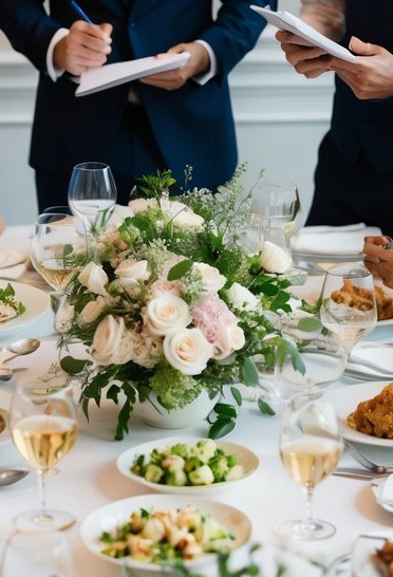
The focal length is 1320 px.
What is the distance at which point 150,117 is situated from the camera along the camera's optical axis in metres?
3.51

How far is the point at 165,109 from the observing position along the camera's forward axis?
11.6 ft

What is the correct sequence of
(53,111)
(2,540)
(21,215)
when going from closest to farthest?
(2,540) < (53,111) < (21,215)

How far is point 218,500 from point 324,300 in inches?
16.3

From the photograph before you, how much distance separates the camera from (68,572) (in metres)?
1.33

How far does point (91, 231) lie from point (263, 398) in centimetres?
38

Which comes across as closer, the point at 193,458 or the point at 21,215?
the point at 193,458

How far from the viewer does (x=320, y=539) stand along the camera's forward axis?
5.50 feet

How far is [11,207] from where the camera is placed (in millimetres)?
4610

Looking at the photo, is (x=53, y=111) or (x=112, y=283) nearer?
(x=112, y=283)

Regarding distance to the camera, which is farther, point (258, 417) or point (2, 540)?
point (258, 417)

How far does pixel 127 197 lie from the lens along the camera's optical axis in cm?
374

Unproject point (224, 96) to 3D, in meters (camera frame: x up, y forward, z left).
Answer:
(0.53, 3.65, -0.08)

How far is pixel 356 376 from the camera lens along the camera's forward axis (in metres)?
2.28

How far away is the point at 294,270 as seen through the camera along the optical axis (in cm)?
268

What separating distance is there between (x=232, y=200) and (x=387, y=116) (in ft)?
4.10

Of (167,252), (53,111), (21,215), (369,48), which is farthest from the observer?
(21,215)

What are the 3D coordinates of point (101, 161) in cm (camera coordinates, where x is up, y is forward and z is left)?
(35, 360, 26)

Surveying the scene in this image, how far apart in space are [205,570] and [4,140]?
3161 mm

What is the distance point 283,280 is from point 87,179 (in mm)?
581

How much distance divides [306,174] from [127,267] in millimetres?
2916

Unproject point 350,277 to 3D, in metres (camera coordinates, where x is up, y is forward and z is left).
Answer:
(0.02, 2.10, -0.24)

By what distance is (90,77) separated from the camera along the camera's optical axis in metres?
3.17
